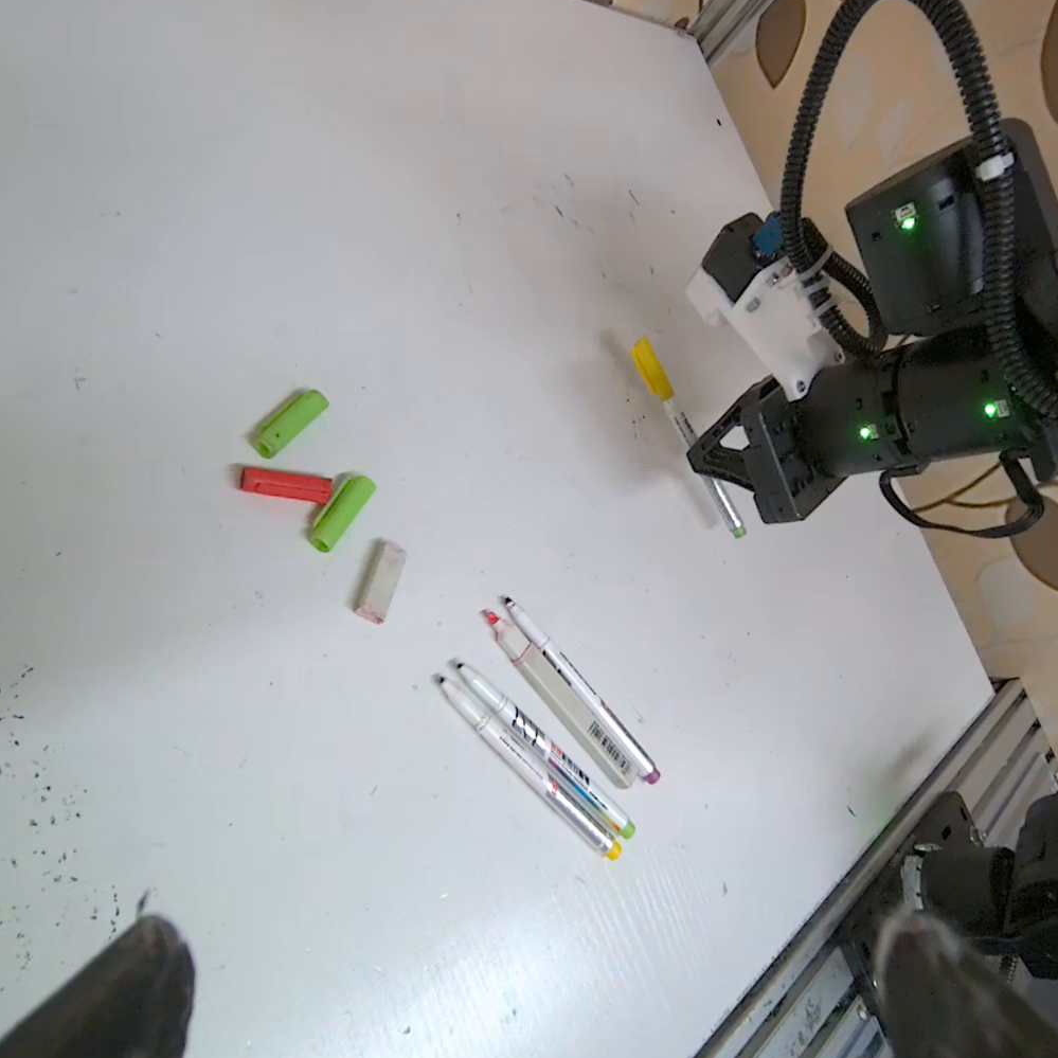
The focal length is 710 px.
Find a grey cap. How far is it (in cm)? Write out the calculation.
Location: (380, 578)
Edges: (366, 619), (393, 542)
Size in the image = √((393 − 366)² + (619 − 542)²) = 82 px
Actual size ≈ 3.8 cm
Distance from the camera = focal length × actual size / size in the image = 710 × 3.8 / 82 = 32.9 cm
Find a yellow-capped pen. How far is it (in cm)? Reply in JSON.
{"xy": [677, 419], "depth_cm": 50.7}
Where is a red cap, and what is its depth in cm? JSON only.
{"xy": [285, 483], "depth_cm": 32.4}
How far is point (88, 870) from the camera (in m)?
0.247
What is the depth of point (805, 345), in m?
0.386
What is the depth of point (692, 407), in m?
0.529
